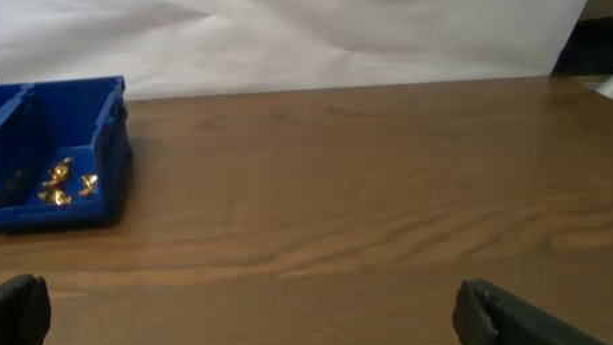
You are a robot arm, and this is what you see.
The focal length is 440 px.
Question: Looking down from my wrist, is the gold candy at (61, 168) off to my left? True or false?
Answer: True

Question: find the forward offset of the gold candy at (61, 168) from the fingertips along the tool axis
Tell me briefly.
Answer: Looks like 11.5 in.

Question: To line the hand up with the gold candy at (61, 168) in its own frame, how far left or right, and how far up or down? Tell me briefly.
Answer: Shift 7.8 in left and 5.9 in down.

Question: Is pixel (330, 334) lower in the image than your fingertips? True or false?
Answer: True.

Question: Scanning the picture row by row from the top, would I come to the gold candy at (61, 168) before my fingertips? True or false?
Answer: True.

